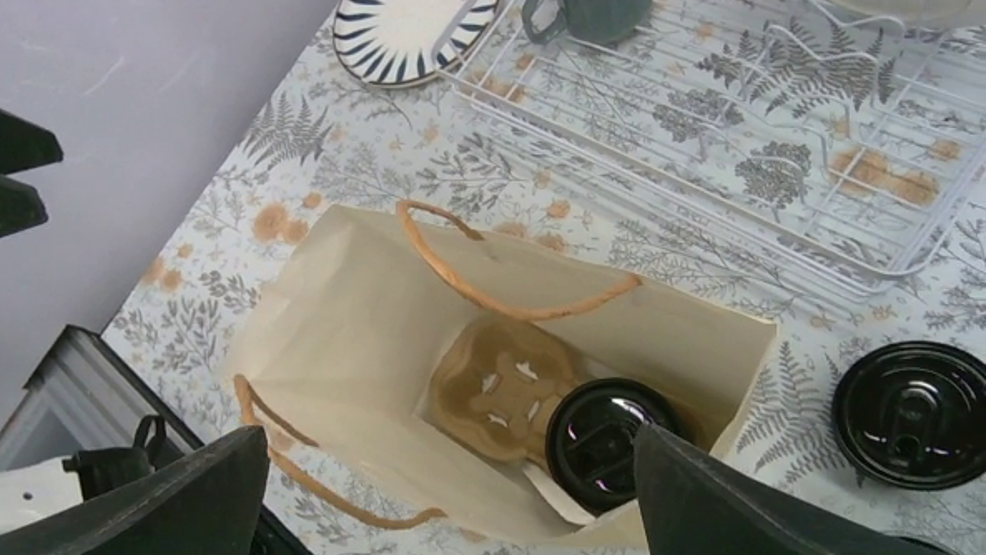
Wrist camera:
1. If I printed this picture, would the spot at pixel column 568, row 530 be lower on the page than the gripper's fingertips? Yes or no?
Yes
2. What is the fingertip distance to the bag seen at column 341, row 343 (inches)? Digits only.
10.1
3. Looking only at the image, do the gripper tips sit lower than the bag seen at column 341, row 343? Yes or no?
Yes
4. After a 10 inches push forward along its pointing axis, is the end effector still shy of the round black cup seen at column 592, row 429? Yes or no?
No
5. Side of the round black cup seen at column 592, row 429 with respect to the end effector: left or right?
right
